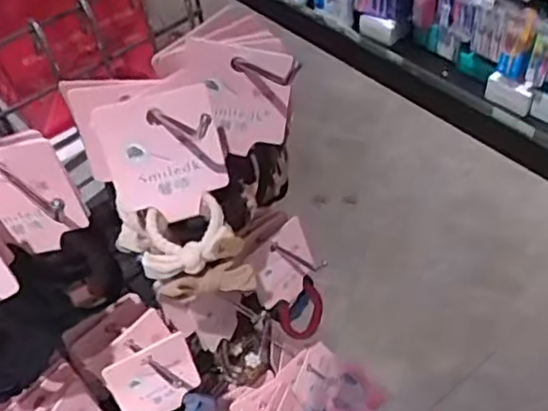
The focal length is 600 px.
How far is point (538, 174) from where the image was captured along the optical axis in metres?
2.211

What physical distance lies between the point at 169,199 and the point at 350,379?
0.327 meters

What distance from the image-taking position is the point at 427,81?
8.184 ft

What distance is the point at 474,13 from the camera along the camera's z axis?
2230mm

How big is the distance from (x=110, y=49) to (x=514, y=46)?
2.069 meters

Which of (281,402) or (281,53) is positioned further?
(281,402)

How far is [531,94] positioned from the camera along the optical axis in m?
2.173

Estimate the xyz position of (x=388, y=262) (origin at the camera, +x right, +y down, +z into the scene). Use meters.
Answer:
(0.414, 0.209, 2.128)

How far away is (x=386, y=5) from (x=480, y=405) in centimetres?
168.3

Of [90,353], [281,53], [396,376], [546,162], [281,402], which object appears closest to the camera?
[281,53]

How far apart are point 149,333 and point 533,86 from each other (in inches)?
80.32

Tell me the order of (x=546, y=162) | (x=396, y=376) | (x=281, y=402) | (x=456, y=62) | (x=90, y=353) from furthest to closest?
(x=456, y=62), (x=546, y=162), (x=396, y=376), (x=281, y=402), (x=90, y=353)

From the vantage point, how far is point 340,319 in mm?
1933

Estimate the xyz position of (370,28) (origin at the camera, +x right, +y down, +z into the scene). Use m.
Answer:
(0.407, -0.709, 2.642)

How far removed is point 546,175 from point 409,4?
87.5 centimetres

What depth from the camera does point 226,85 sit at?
1.083 ft

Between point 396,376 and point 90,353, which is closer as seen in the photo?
point 90,353

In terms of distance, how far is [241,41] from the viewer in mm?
318

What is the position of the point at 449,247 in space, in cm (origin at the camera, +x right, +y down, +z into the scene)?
(63.2, 15.7, 214.0)

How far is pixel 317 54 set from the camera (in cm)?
282.5

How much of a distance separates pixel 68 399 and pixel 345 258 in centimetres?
182.8

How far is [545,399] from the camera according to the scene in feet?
4.915

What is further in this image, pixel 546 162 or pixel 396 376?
pixel 546 162
